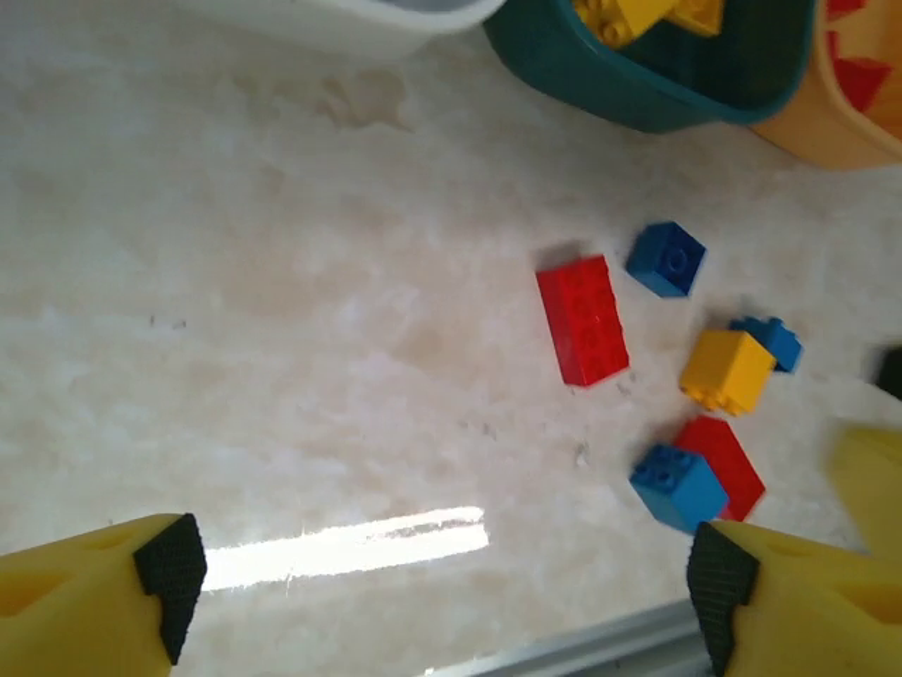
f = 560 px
gripper left or right of the small blue brick @ (665, 260)?
Answer: left
Which object is closer to the gripper's fingertips in 3D space, the yellow brick @ (727, 370) or the dark teal container @ (650, 95)?
Answer: the dark teal container
which way does the dark teal container @ (650, 95) move in the image to get to the small blue brick @ (665, 260), up or down?
Answer: down
